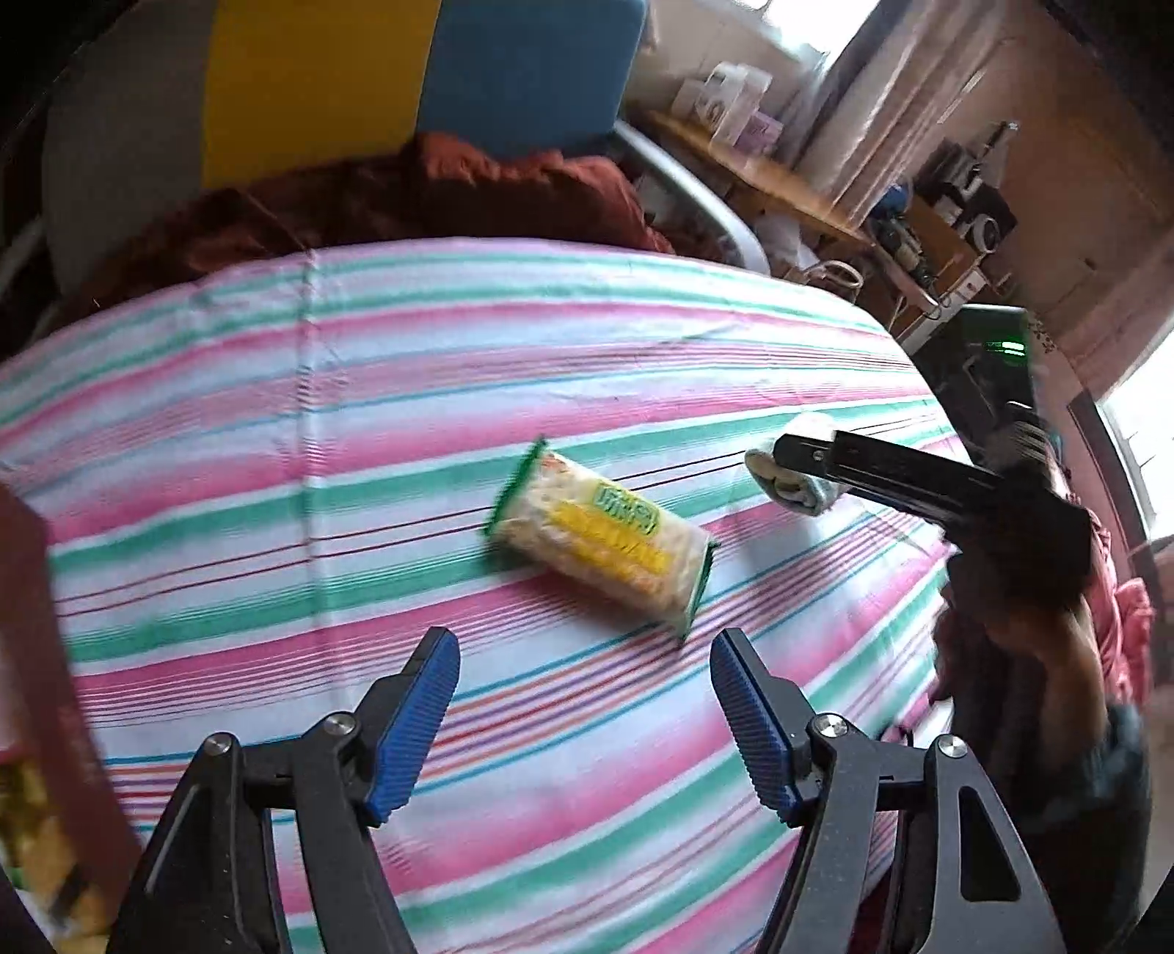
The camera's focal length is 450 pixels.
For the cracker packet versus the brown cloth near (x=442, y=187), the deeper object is the brown cloth.
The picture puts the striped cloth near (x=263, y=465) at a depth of 173 millimetres.
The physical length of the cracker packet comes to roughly 105 millimetres.
